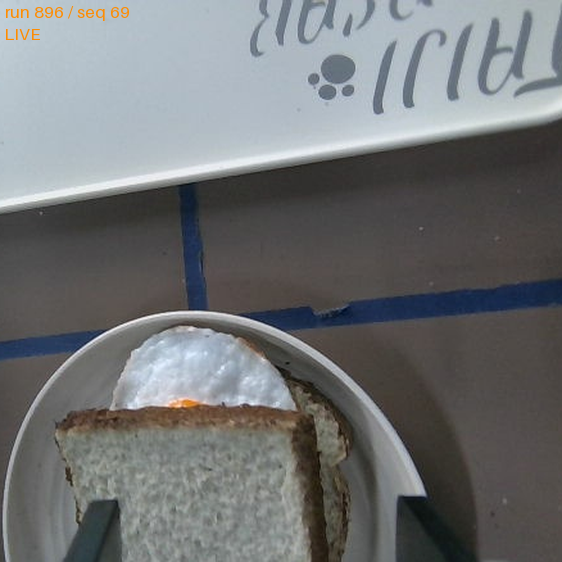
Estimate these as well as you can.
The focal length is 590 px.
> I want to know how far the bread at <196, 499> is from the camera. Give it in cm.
23.0 centimeters
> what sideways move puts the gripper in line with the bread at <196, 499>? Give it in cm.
1.8 centimeters to the left
